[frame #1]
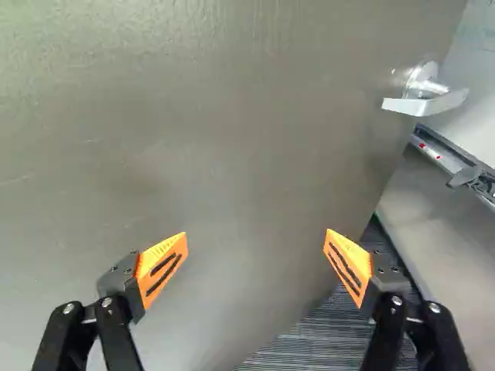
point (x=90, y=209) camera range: 7.0 inches.
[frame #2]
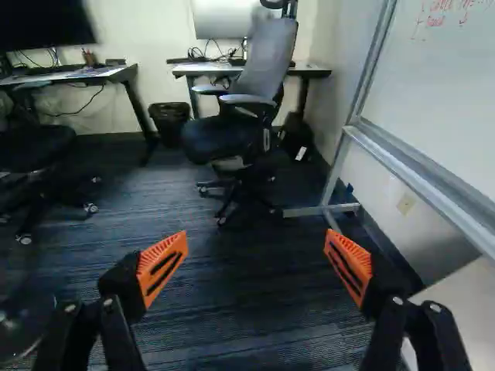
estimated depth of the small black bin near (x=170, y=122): 70.5 inches.
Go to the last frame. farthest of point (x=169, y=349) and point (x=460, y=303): Point (x=169, y=349).
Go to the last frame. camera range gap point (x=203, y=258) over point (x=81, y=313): 36.5 inches.
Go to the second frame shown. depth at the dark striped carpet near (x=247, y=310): 33.1 inches.
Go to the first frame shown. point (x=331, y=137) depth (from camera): 11.3 inches.
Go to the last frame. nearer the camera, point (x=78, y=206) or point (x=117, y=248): Point (x=117, y=248).
